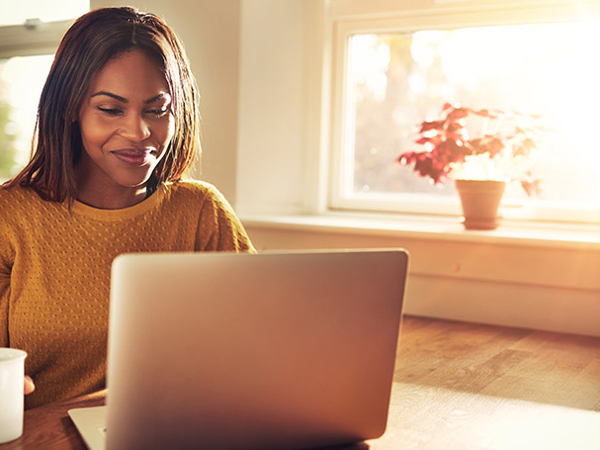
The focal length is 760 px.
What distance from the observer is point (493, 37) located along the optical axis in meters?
2.10

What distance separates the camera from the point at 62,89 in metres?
1.19

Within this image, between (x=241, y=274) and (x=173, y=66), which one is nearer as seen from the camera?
(x=241, y=274)

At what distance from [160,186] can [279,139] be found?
0.96 m

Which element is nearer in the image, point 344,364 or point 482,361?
point 344,364

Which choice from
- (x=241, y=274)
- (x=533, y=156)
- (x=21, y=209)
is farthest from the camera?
(x=533, y=156)

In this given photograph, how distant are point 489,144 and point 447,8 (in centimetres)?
45

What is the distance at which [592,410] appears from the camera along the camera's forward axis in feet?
3.45

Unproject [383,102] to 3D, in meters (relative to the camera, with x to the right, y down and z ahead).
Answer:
(0.25, -0.37, 2.26)

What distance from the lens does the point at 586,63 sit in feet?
6.55

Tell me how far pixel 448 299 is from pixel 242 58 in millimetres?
904

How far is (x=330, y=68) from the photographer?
2.31 meters

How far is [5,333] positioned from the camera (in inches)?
46.4

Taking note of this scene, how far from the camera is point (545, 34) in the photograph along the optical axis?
6.69ft

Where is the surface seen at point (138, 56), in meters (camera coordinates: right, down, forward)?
(-0.25, -0.26, 1.19)

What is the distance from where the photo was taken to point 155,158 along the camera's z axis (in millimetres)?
1241

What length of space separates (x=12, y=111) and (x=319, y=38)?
4.65 feet

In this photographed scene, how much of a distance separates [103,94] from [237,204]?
3.47ft

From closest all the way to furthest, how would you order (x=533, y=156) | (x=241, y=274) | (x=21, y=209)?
(x=241, y=274)
(x=21, y=209)
(x=533, y=156)

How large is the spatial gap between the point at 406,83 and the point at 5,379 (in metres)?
1.66

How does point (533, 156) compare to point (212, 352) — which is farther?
point (533, 156)

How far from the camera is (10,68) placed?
9.92 ft

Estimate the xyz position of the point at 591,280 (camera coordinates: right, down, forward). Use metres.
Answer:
(0.65, 0.12, 1.68)
